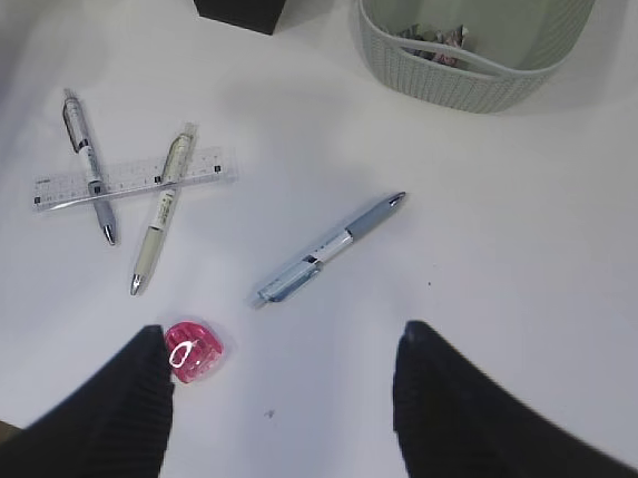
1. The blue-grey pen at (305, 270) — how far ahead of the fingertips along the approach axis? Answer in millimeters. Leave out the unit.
262
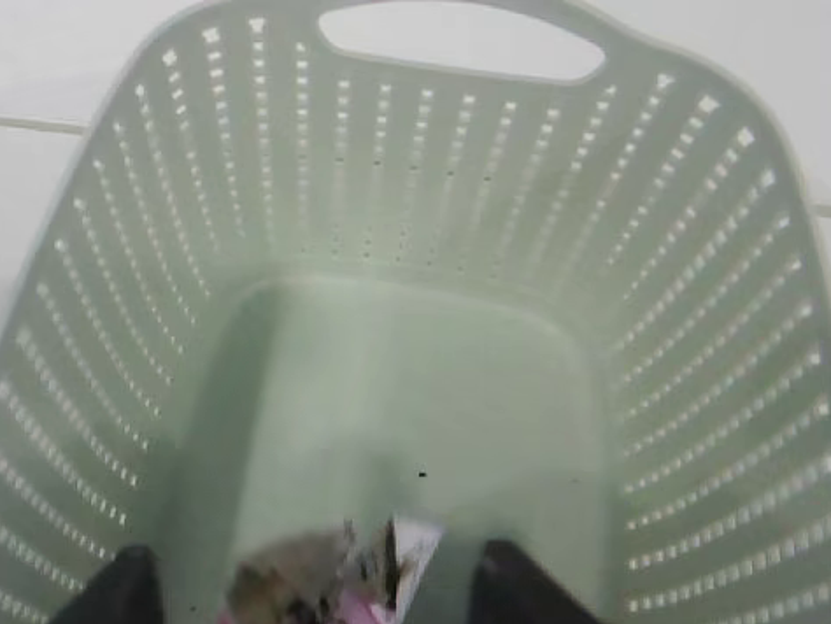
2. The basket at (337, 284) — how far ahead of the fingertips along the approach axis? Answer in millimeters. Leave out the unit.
160
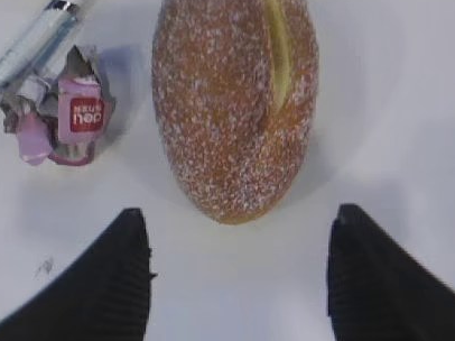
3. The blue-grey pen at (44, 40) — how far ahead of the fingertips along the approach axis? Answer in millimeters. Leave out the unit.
142
